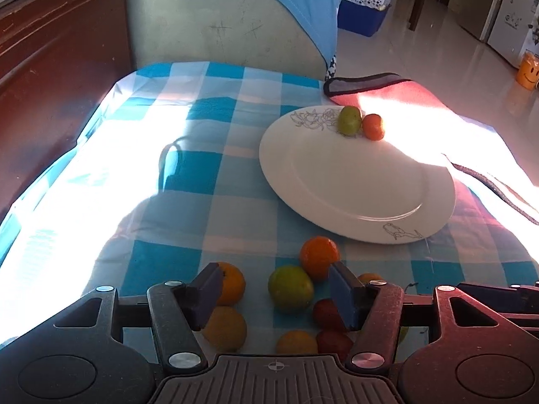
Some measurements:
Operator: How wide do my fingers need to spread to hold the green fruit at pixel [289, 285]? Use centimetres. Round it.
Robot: 3
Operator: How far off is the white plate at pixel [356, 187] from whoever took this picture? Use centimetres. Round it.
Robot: 29
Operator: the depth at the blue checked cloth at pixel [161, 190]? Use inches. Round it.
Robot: 11
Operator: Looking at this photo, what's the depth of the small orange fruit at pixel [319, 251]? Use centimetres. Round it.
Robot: 21
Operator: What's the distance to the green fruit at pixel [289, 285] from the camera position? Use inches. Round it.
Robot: 8
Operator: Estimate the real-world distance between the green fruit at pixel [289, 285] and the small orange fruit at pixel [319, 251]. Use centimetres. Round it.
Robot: 3
